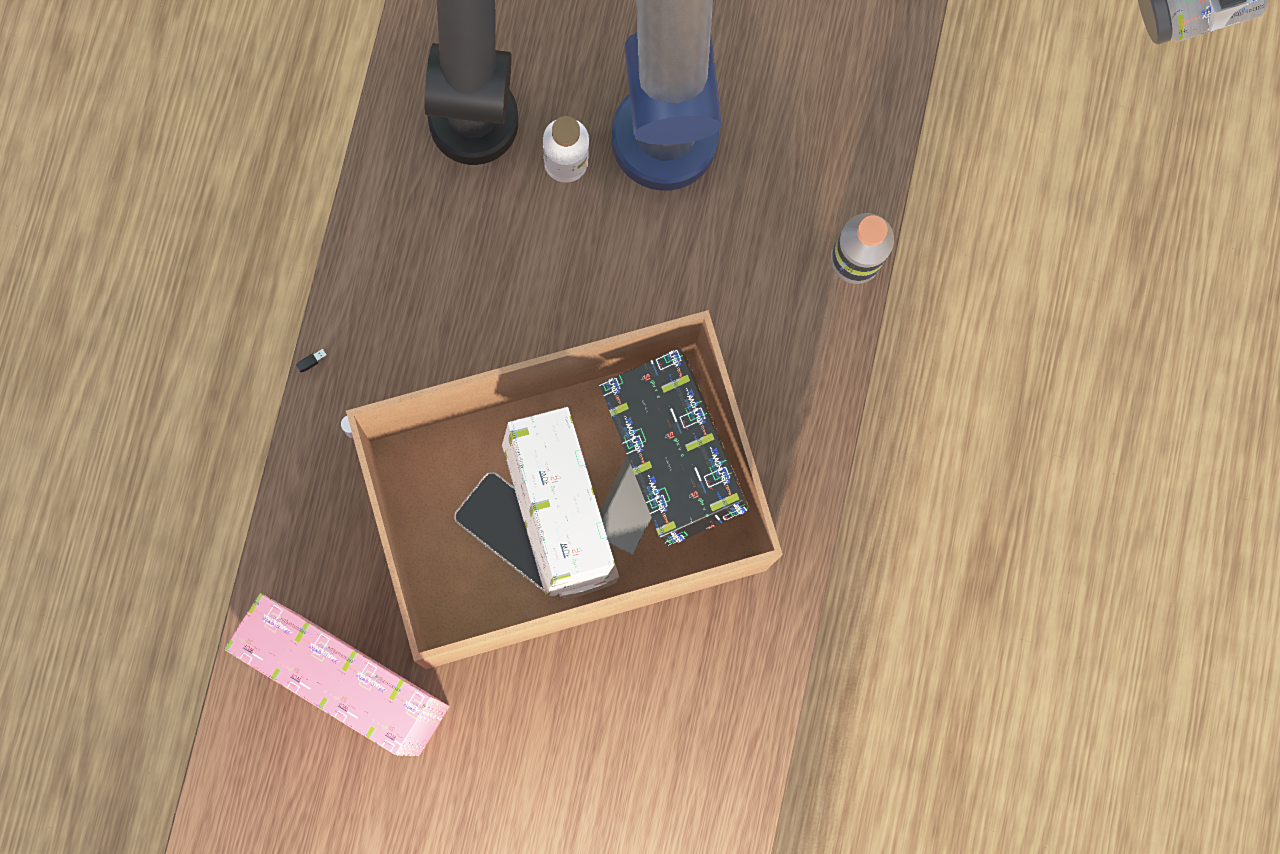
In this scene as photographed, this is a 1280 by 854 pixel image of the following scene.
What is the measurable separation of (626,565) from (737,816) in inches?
11.47

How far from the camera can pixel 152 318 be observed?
118.31 inches

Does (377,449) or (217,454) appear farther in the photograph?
(217,454)

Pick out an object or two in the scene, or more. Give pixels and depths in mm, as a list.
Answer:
- bottle [862,248]: 2089 mm

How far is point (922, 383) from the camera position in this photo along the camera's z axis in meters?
3.033

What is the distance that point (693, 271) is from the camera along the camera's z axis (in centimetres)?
218.5

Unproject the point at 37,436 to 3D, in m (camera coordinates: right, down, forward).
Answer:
(-0.909, 0.014, 2.968)

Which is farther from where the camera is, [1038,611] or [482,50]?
[1038,611]

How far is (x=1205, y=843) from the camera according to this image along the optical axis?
2932 mm

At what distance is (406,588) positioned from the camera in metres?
2.041

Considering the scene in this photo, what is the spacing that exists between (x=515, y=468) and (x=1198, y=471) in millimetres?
1442

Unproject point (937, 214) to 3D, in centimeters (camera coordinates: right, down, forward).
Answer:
(46.6, -33.3, 308.0)

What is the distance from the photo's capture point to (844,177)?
7.251 feet

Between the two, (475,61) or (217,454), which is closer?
(475,61)

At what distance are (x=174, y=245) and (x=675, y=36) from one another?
4.731 ft

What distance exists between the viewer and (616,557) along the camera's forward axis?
212.5 cm

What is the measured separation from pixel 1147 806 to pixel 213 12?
1.883 m

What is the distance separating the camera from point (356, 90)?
3078 millimetres
